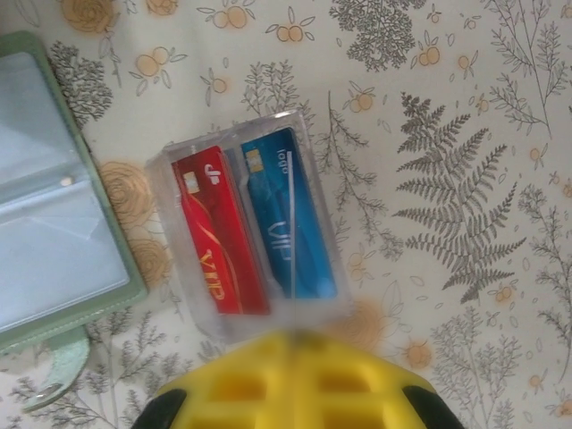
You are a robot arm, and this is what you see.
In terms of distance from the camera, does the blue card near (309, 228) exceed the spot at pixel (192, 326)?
Nope

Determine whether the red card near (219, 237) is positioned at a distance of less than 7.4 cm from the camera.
Nope

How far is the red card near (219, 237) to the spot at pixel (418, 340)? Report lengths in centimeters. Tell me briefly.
I get 16.7 cm.

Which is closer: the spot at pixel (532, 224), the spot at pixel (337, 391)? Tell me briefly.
I'd say the spot at pixel (337, 391).

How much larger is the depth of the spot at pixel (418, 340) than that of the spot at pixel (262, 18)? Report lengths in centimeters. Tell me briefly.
Depth difference is 3.7 cm.

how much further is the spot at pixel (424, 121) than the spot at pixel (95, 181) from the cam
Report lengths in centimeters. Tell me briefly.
Roughly 4.0 cm farther from the camera.

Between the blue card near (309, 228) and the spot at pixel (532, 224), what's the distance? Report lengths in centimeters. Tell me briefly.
Just about 20.0 cm.

